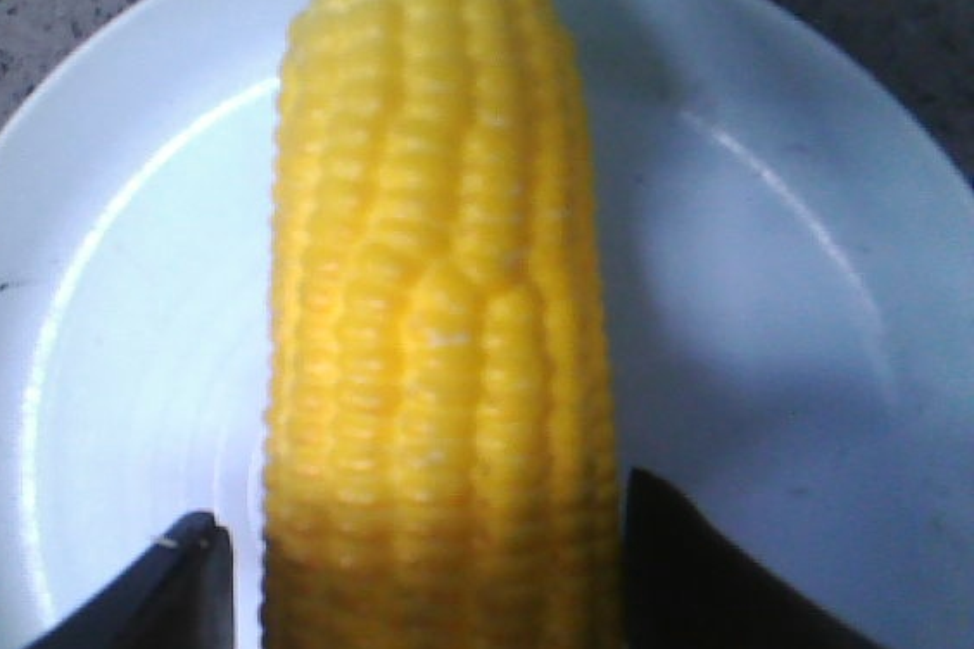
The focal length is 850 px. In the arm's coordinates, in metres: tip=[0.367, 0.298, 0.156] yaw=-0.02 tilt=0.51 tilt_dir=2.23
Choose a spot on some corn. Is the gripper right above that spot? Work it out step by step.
Corn: at (442, 630)
Going straight down, the gripper lands at: (437, 568)
Gap right in the picture ≈ 0.007 m
Gap up in the picture ≈ -0.002 m
Picture right, in the arm's axes = (cos(yaw), sin(yaw)) = (cos(-0.02), sin(-0.02)) = (1.000, -0.020)
Picture up, in the arm's axes = (-sin(yaw), cos(yaw)) = (0.020, 1.000)
Move = gap right · picture right + gap up · picture up = 0.007 · (1.000, -0.020) + (-0.002) · (0.020, 1.000) = (0.007, -0.002) m
Target = tip + move = (0.367, 0.298) + (0.007, -0.002) = (0.374, 0.296) m
Length of the move = √(0.007² + (-0.002)²) = 0.007 m
Lined up (within 0.02 m)? 0.007 < 0.02, so yes
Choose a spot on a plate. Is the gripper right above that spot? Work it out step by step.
Plate: at (788, 242)
Going straight down, the gripper lands at: (437, 568)
Gap right in the picture ≈ 0.047 m
Gap up in the picture ≈ 0.044 m
Picture right, in the arm's axes = (cos(yaw), sin(yaw)) = (cos(-0.02), sin(-0.02)) = (1.000, -0.020)
Picture up, in the arm's axes = (-sin(yaw), cos(yaw)) = (0.020, 1.000)
Move = gap right · picture right + gap up · picture up = 0.047 · (1.000, -0.020) + 0.044 · (0.020, 1.000) = (0.048, 0.043) m
Target = tip + move = (0.367, 0.298) + (0.048, 0.043) = (0.415, 0.341) m
Length of the move = √(0.048² + 0.043²) = 0.064 m
Lined up (within 0.02 m)? 0.064 ≥ 0.02, so no
